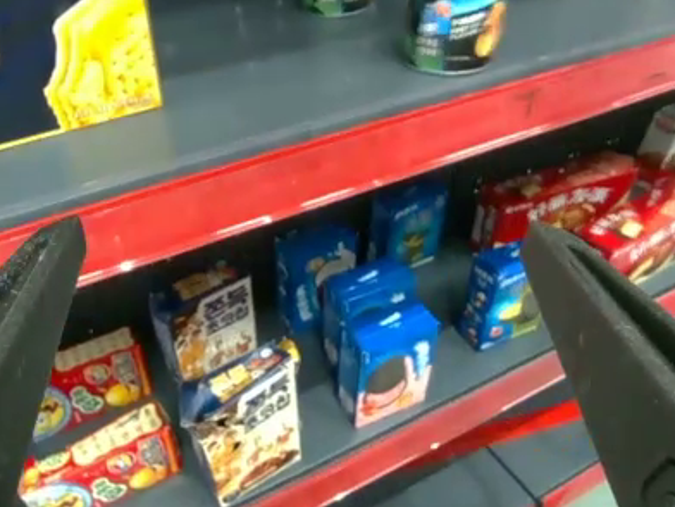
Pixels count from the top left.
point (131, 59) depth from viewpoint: 33 cm
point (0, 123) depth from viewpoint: 30 cm
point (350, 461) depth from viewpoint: 62 cm
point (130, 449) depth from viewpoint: 53 cm
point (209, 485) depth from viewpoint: 58 cm
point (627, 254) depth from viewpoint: 77 cm
